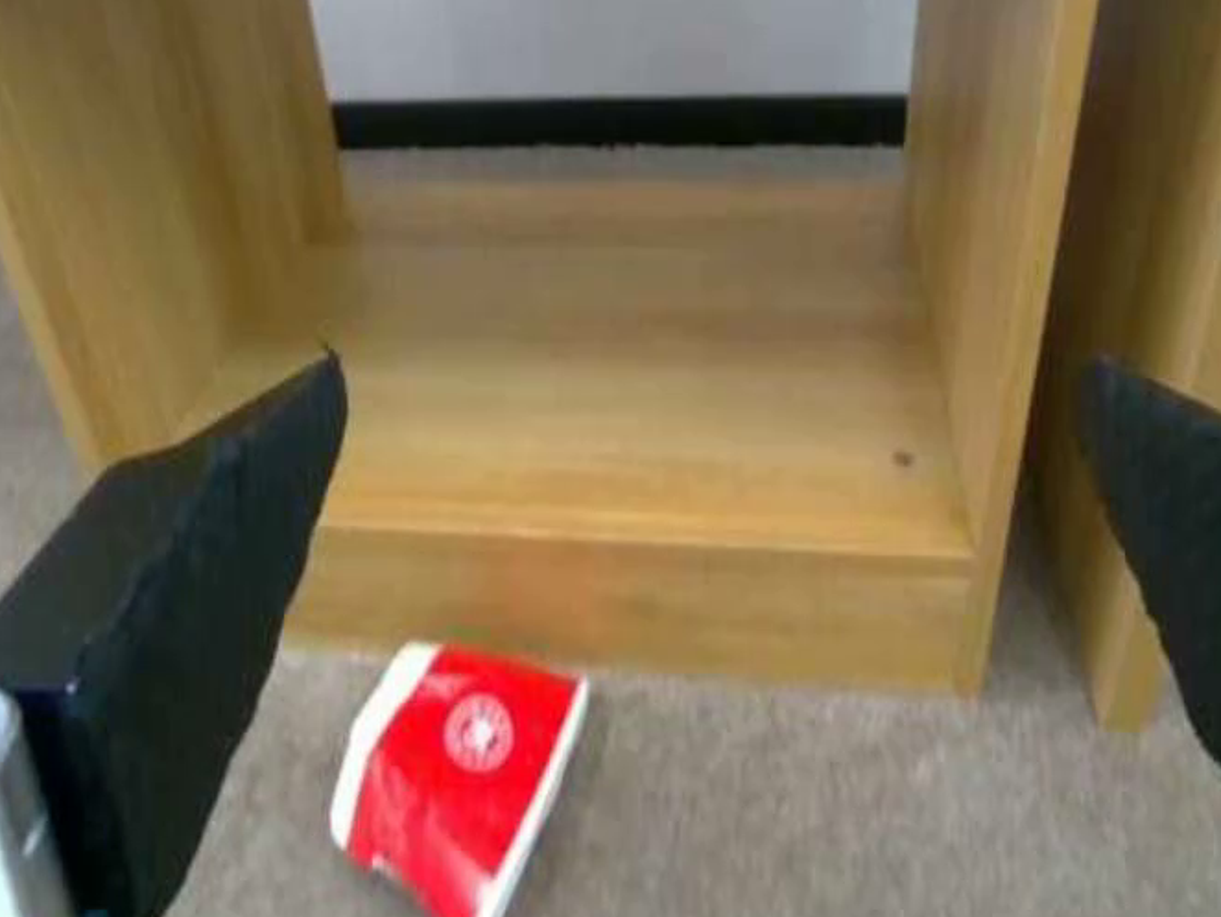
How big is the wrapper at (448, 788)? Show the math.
Real size ≈ 11.7 cm
Endpoints: (347, 747), (543, 828)
Size in pixels = √((543 − 347)² + (828 − 747)²) = 212 px
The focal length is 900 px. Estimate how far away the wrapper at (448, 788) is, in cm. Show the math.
Distance from the camera = focal length × real size ÷ size in pixels = 900 × 11.7 ÷ 212 = 49.7 cm
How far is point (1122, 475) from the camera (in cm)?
11.3
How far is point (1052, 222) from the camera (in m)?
0.44
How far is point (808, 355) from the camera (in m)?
0.68
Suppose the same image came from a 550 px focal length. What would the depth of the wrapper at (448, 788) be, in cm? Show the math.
Distance from the camera = focal length × real size ÷ size in pixels = 550 × 11.7 ÷ 212 = 30.4 cm
